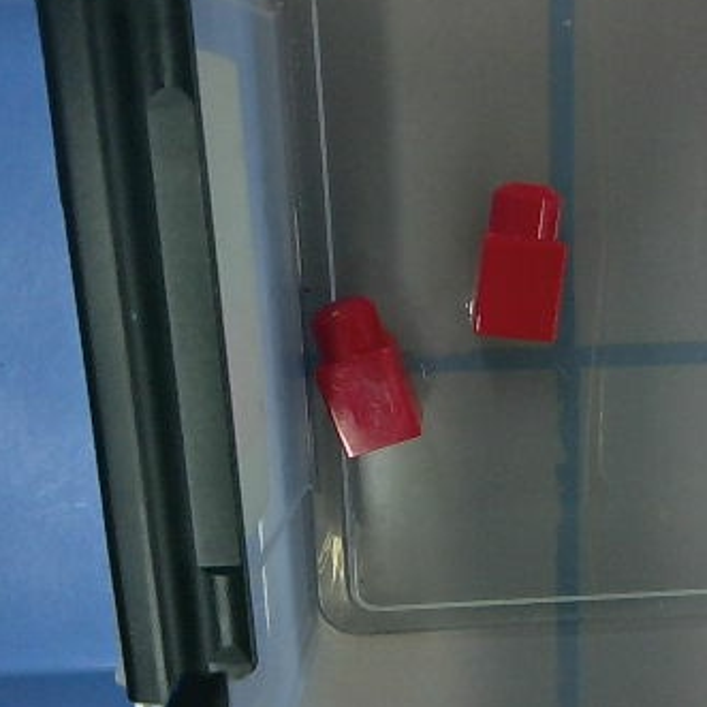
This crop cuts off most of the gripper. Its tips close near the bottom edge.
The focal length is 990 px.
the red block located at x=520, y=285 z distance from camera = 360 mm
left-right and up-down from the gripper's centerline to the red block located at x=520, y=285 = 26 mm right / 57 mm up
